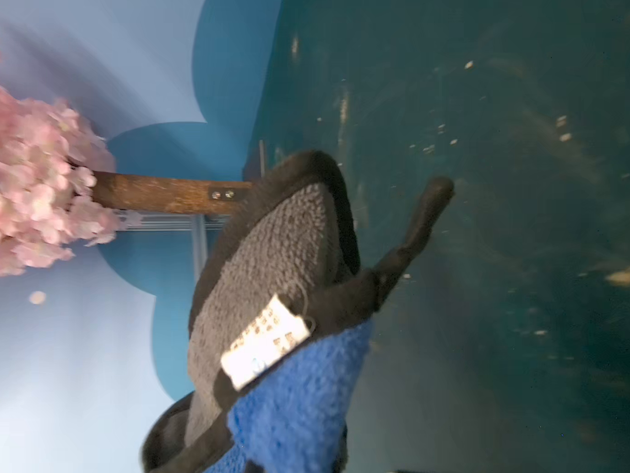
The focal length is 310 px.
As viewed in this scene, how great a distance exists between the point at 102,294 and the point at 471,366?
0.633 m

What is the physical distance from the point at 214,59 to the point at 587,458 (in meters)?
0.510

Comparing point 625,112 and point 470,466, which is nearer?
point 625,112

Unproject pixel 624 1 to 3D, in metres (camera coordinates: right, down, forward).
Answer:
(0.096, -0.069, 0.112)

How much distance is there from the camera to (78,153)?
13.53 inches

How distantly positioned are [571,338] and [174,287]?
62.7 centimetres

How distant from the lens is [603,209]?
0.115 meters

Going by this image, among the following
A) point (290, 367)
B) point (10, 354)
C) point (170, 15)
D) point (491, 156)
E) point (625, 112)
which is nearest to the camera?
point (290, 367)

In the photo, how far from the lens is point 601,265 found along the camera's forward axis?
115mm

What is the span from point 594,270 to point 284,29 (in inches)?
15.55

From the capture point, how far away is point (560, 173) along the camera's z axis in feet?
0.415

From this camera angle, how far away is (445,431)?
172 mm

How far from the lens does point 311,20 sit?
31.8 cm

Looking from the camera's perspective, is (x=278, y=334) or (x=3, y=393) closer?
(x=278, y=334)

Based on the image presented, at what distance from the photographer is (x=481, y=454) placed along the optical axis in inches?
6.04

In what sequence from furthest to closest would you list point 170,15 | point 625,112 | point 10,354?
1. point 10,354
2. point 170,15
3. point 625,112

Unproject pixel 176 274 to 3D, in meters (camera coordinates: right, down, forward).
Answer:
(-0.299, 0.078, 0.626)

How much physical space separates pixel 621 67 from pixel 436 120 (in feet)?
0.243

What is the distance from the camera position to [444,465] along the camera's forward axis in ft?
0.568

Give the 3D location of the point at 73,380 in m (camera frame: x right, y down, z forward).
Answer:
(-0.413, 0.229, 0.474)

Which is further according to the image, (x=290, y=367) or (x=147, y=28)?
(x=147, y=28)

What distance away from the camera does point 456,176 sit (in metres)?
0.167

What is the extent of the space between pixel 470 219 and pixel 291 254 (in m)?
0.113
